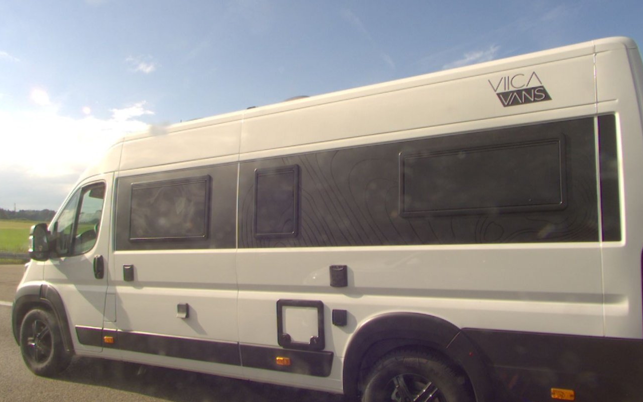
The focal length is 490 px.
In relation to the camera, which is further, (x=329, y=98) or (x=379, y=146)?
(x=329, y=98)

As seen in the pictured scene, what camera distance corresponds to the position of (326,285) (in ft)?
11.2

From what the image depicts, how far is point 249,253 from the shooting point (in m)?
3.73

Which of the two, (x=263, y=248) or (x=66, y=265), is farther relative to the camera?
(x=66, y=265)

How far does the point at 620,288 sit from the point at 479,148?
3.40 ft

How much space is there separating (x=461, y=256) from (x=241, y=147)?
1.86 metres

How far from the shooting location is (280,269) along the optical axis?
3.59 metres

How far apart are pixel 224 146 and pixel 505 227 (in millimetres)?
2203

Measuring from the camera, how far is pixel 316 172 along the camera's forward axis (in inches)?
142

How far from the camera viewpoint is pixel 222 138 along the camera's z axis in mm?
4016

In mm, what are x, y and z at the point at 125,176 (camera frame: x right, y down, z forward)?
(-1834, -223, 4461)

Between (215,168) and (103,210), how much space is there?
4.39ft

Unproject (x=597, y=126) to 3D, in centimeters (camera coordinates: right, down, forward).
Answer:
(146, -38, 279)

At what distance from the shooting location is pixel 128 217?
4429 millimetres

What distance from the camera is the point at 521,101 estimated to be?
3.02 meters

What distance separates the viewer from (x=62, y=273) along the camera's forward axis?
474 centimetres

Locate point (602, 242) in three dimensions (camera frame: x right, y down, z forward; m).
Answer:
(1.48, 0.22, 2.75)

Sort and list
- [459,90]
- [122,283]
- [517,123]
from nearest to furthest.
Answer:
[517,123] → [459,90] → [122,283]

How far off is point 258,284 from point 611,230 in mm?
2260

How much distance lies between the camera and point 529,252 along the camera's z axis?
2.89 m

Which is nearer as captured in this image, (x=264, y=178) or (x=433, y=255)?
(x=433, y=255)

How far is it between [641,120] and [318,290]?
6.83 ft

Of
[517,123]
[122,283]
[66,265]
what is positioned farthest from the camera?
[66,265]
